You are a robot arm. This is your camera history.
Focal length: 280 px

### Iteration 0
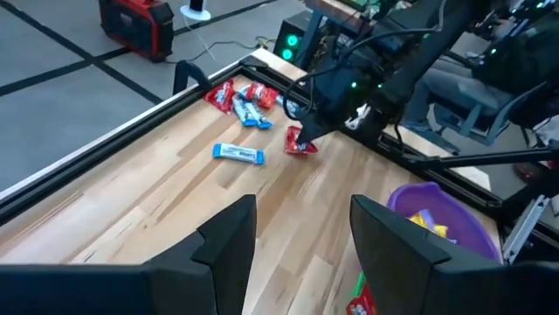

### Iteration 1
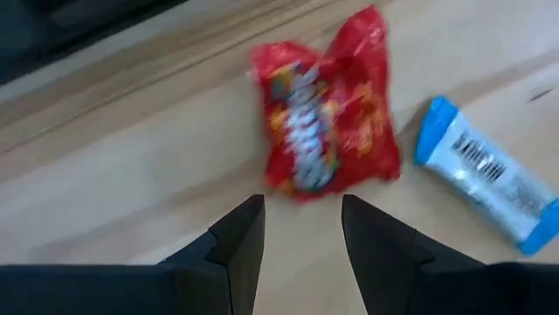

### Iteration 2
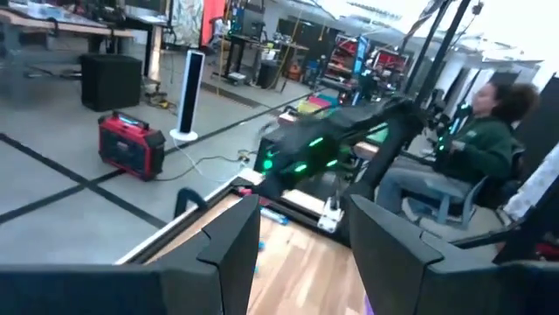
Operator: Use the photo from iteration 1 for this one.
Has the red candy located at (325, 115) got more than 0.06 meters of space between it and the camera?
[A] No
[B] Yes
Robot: B
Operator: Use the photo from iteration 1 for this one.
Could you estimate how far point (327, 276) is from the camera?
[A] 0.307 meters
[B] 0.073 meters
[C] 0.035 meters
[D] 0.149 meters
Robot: D

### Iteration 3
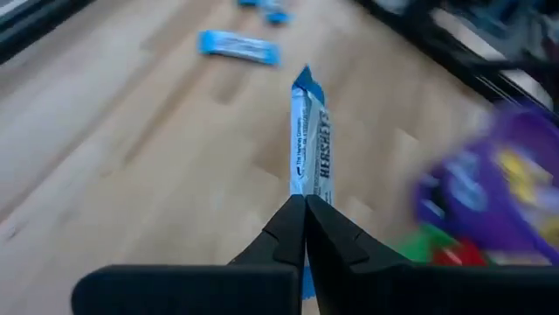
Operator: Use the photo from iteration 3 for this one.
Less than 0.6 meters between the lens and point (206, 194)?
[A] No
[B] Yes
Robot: B
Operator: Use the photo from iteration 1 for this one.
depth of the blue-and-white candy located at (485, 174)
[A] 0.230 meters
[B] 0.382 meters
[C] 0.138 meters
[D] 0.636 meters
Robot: C
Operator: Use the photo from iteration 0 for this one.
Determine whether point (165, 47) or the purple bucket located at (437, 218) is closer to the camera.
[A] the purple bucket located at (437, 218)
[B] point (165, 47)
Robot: A
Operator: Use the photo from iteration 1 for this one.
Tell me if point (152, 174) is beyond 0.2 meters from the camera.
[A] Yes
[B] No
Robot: B
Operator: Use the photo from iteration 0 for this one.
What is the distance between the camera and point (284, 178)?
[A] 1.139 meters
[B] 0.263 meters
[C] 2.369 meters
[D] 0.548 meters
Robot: D
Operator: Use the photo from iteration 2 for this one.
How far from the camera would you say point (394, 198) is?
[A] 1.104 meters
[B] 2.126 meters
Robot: B
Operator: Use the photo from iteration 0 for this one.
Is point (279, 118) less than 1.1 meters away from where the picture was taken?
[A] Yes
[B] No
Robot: A
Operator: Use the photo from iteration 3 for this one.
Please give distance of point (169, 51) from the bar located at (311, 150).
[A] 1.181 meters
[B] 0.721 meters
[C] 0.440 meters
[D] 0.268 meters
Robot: D
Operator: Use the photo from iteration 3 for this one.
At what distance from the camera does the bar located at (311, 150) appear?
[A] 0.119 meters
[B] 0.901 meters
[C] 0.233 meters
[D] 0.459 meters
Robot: A
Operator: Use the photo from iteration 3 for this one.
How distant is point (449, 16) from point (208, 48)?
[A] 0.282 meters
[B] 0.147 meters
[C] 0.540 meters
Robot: C
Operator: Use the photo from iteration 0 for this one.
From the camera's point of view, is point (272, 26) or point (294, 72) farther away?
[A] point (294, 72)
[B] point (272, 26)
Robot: B
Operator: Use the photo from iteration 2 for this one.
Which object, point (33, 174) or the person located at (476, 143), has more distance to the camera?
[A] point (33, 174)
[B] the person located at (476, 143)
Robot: A
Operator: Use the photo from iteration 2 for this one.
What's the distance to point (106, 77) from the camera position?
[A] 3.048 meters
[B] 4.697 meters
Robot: A
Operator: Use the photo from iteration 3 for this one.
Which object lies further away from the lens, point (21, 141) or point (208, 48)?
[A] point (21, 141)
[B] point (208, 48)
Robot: B
